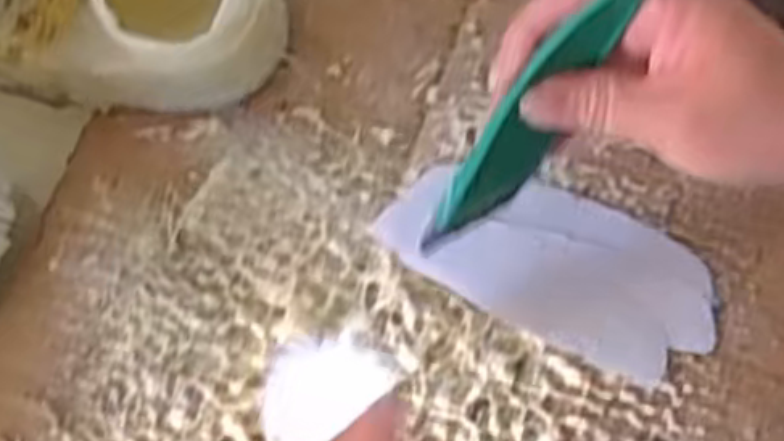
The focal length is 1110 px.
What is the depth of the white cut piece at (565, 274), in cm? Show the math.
Edges: (401, 191), (716, 339)
Real size ≈ 14.9 cm
Size in pixels = √((716 - 401)² + (339 - 191)²) = 348 px
Distance from the camera = focal length · real size / size in pixels = 1110 · 14.9 / 348 = 47.5 cm
